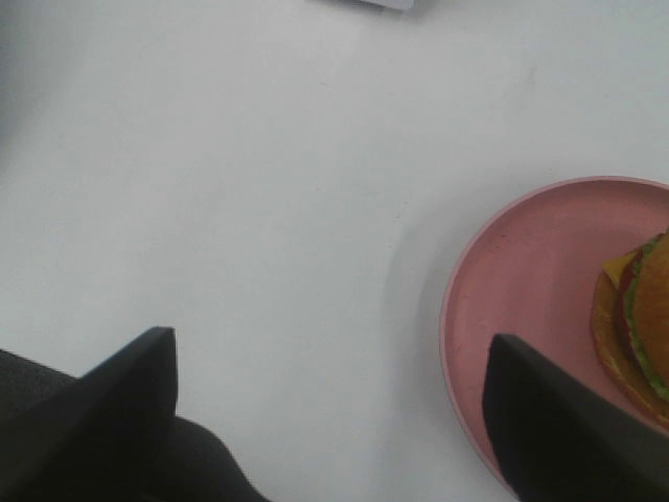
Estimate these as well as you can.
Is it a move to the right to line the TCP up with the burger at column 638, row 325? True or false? True
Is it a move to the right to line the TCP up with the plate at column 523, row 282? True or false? True
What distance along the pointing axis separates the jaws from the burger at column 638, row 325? 11.8 cm
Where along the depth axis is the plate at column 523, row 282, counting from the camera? 30.4 cm
